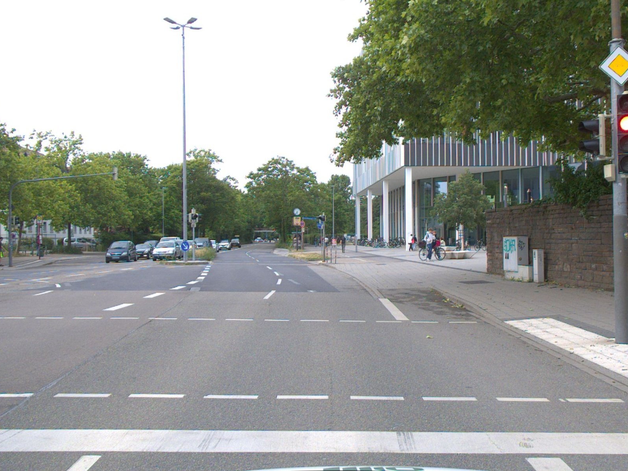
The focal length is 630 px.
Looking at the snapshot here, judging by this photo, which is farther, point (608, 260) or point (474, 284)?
point (474, 284)

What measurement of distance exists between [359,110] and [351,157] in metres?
4.10

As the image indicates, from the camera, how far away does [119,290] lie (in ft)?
62.5

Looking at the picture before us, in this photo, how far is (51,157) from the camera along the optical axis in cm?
5864

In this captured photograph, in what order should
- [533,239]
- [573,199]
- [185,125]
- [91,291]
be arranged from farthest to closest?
[185,125], [533,239], [91,291], [573,199]

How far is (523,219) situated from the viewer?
20.7 meters

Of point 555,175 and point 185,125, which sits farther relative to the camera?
point 185,125

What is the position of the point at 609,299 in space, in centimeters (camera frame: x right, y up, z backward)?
(648, -133, -1364)

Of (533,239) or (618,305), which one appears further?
(533,239)

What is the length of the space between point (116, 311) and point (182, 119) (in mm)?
28062

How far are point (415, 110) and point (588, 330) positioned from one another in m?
9.82

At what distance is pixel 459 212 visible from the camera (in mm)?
46802

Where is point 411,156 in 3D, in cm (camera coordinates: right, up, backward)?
(984, 759, -6327)

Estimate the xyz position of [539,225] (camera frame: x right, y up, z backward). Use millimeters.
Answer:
(7034, 286, -19472)

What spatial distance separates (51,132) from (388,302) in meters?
50.5

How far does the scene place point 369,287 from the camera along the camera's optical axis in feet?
68.7

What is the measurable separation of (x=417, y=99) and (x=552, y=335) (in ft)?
42.7

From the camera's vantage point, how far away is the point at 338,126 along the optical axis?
64.0ft

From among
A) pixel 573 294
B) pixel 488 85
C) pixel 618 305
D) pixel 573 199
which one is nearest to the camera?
pixel 618 305

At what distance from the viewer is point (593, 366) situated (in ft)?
24.9

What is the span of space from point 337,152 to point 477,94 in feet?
23.2

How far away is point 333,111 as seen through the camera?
19.4m

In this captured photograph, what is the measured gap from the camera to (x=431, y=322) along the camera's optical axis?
38.8 feet
